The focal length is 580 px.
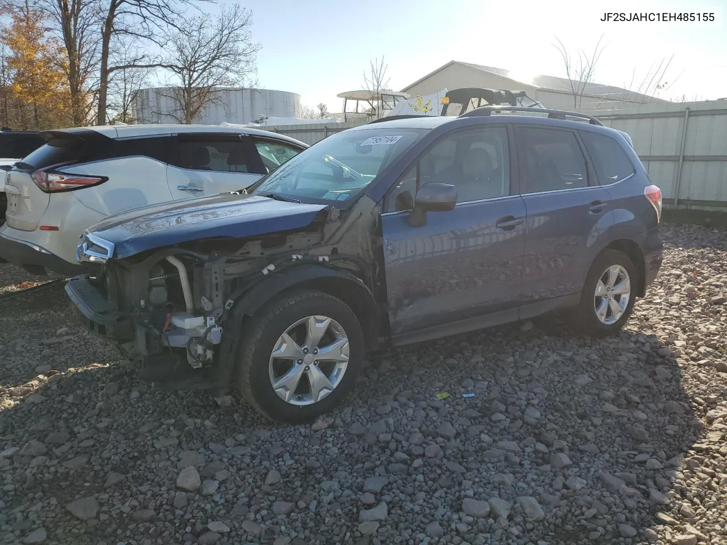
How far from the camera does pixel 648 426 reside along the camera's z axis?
11.7 ft

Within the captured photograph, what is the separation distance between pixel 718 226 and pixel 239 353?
431 inches

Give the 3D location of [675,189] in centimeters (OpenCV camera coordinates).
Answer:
(674, -180, 1248)

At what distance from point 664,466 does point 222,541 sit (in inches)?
91.0

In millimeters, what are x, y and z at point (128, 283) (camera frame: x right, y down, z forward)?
(-1319, 59, 3240)

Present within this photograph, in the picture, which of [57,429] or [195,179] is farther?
[195,179]

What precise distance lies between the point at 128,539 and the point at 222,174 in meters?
4.32

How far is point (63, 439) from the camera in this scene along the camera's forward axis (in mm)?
3312

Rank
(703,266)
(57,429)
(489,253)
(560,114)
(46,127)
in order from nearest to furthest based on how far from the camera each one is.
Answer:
(57,429), (489,253), (560,114), (703,266), (46,127)

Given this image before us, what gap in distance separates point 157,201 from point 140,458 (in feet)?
10.5

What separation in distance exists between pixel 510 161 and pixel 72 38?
20.4 metres

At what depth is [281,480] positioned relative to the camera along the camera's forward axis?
2.97 m

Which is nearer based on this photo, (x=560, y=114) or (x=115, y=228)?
(x=115, y=228)

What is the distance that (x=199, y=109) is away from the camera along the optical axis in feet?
82.3

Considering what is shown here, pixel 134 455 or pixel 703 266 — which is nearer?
pixel 134 455

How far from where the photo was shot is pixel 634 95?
30.4 m

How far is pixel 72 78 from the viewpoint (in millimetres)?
19750

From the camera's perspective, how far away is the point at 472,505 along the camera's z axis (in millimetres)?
2740

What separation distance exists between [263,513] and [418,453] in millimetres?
928

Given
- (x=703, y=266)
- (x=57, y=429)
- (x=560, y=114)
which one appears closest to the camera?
(x=57, y=429)

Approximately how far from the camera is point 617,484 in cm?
293

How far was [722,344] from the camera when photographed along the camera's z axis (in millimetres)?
4887

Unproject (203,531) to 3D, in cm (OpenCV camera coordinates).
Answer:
(-72, 117, 260)
